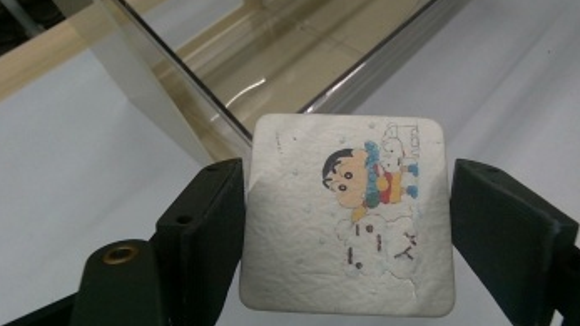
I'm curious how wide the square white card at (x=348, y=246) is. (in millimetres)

around 51 millimetres

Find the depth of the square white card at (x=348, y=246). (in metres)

around 0.088 metres

